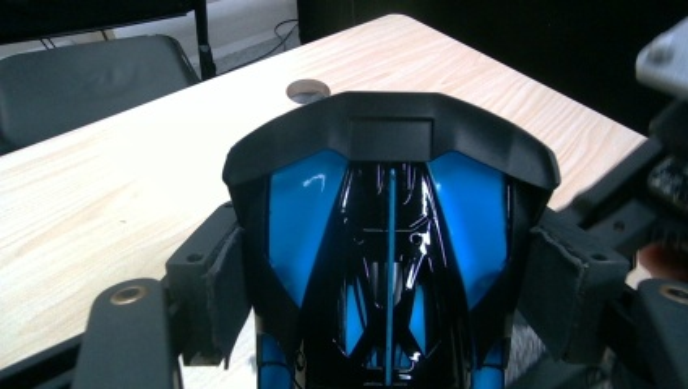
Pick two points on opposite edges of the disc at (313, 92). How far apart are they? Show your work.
True size ~ 4.9 cm
Edges: (286, 92), (330, 92)
Size in the image = 330 - 286 = 44 px
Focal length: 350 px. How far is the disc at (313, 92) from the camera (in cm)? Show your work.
Depth = focal length * true size / size in the image = 350 * 4.9 / 44 = 39.0 cm
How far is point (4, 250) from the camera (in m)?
0.25
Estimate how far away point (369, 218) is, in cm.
7.4
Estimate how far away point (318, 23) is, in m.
1.44
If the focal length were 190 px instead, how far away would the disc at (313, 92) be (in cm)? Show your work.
Depth = focal length * true size / size in the image = 190 * 4.9 / 44 = 21.2 cm
